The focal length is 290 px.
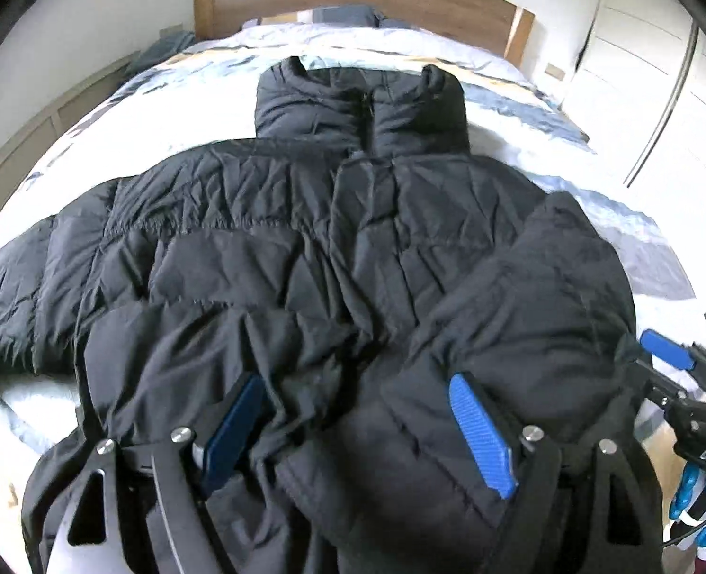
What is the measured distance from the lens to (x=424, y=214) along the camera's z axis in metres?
0.249

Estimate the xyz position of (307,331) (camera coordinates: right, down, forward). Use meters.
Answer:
(-0.024, 0.024, 0.154)

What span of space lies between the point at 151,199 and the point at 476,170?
1.045 feet

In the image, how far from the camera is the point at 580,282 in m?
0.142

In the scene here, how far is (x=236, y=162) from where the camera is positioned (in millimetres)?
238

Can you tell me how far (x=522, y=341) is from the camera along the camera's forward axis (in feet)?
0.410

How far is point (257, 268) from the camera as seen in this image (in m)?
0.192

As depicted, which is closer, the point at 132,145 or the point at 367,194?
the point at 367,194

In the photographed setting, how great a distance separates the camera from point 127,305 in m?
0.146

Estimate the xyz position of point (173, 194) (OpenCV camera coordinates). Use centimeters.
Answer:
(-16.2, -8.5, 21.8)

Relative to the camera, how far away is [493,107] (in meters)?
0.625

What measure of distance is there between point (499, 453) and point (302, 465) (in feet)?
0.280

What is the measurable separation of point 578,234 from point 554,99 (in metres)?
1.913

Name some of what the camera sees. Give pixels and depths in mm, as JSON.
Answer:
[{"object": "black puffer jacket", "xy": [284, 271], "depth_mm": 197}]

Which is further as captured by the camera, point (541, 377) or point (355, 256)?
point (355, 256)

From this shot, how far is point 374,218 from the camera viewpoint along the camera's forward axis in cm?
24.5

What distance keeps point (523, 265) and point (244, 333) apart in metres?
0.163

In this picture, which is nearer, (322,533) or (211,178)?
(322,533)
